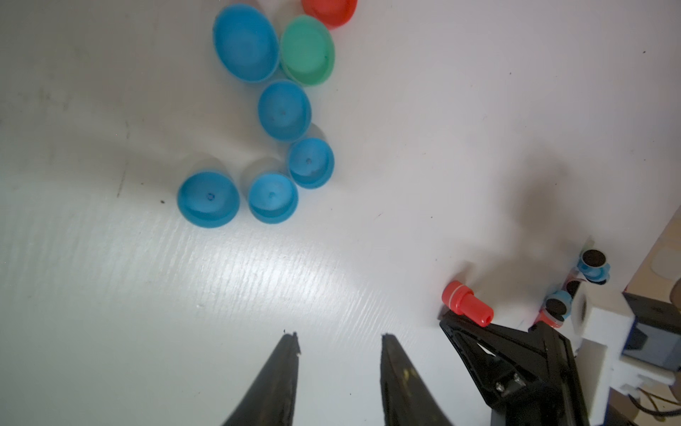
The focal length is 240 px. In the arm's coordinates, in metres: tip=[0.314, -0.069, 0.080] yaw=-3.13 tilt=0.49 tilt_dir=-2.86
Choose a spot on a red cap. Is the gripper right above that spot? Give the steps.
Red cap: at (459, 299)
Going straight down, the gripper lands at: (292, 264)
Error right in the image: about 0.154 m
Error up in the image: about -0.071 m
Image right, in the arm's axes = (cos(yaw), sin(yaw)) = (cos(-3.13), sin(-3.13)) = (-1.000, -0.012)
Image up, in the arm's axes = (-sin(yaw), cos(yaw)) = (0.012, -1.000)
Move = error right * image right + error up * image up = 0.154 * (-1.000, -0.012) + (-0.071) * (0.012, -1.000) = (-0.155, 0.069) m
Goal = tip + move = (0.314, -0.069) + (-0.155, 0.069) = (0.159, 0.000) m
Distance to move = sqrt((-0.155)^2 + 0.069^2) = 0.170 m
Lined up (within 0.02 m)? 0.170 >= 0.02, so no
